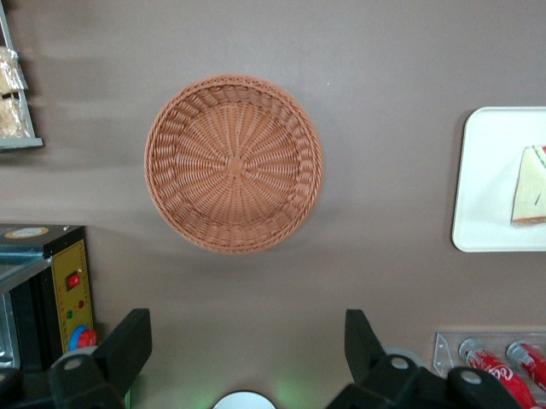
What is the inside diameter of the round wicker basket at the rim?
27.6 centimeters
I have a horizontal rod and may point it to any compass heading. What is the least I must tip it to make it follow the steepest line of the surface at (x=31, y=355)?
3 degrees
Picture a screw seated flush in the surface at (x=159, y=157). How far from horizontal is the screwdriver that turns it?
37 degrees
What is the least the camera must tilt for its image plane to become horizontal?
12 degrees
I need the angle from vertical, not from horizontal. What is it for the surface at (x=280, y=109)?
37 degrees
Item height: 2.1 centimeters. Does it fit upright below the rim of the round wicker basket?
Yes
